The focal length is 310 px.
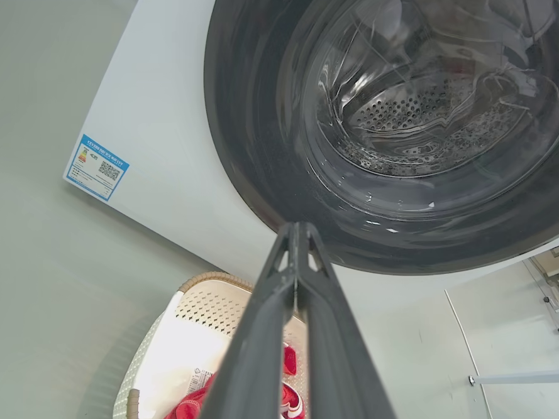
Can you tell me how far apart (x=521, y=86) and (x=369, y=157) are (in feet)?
0.607

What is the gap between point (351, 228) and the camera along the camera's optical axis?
0.431 meters

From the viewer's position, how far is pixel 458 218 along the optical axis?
16.01 inches

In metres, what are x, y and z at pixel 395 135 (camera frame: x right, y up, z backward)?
(0.147, 0.094, -0.384)

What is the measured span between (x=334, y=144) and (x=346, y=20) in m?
0.135

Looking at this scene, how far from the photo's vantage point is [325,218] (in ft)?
1.385

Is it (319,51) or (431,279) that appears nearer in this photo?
(319,51)

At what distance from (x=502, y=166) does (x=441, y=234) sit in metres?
0.117

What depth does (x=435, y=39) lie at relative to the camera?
1.040 ft

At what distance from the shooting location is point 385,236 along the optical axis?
433 millimetres

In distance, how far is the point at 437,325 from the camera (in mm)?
1046

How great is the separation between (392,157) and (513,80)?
154 mm

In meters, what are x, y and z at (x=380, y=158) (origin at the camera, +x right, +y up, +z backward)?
(0.134, 0.067, -0.401)

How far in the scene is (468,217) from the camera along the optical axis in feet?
1.320

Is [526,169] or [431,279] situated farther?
[431,279]

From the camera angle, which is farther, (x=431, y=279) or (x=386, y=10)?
(x=431, y=279)

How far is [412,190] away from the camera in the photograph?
41.6 cm
